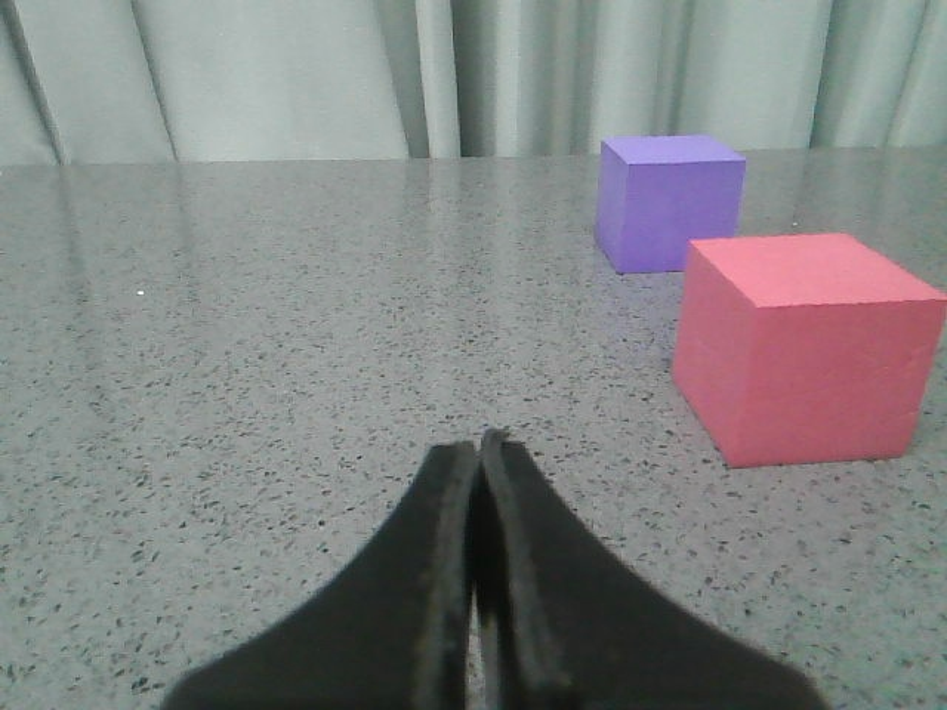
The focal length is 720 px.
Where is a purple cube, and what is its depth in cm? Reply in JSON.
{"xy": [669, 198], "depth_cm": 37.2}
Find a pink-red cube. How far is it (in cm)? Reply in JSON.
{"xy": [804, 345], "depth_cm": 22.2}
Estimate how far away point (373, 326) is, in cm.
33.7
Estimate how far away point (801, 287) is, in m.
0.23
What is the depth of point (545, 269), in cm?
39.7
